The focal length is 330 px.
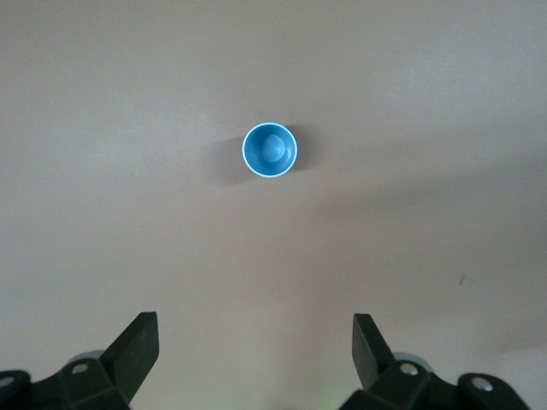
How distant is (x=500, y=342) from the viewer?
653mm

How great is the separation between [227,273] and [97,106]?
371 millimetres

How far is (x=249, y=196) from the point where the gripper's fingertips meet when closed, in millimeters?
437

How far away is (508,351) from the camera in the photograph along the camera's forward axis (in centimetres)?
65.8

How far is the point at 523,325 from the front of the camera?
2.117ft

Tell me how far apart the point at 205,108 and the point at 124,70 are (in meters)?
0.147

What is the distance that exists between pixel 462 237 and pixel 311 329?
0.333 meters

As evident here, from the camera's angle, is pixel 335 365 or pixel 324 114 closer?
pixel 324 114

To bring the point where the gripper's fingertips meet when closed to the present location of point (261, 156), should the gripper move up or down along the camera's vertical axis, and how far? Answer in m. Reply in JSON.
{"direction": "up", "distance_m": 0.150}

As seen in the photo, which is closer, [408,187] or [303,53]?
[303,53]

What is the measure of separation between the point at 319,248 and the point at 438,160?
0.262 m

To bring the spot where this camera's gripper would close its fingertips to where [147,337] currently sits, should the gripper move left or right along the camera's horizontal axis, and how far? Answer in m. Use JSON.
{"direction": "left", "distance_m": 0.045}

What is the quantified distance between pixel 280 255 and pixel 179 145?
26.8 cm

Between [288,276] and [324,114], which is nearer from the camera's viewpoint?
[324,114]

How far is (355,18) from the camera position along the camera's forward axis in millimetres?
532

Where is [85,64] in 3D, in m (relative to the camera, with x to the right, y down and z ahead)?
(-0.316, -0.240, 0.545)

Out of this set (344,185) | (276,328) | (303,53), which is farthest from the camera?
(276,328)

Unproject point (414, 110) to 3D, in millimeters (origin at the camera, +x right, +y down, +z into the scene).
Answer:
(236, -167, 561)

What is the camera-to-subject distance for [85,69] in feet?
1.794

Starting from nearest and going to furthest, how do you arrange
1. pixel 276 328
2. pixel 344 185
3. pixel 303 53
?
1. pixel 303 53
2. pixel 344 185
3. pixel 276 328

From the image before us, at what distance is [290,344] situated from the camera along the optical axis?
0.653m

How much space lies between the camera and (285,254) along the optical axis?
2.015 ft

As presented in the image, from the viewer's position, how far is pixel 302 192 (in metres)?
0.590

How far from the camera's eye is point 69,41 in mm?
538

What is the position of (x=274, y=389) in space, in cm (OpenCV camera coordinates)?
(-0.3, 37.2, 67.4)

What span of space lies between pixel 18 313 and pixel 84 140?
368 millimetres

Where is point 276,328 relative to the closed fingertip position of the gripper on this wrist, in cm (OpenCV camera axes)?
(1.1, 17.2, 48.1)
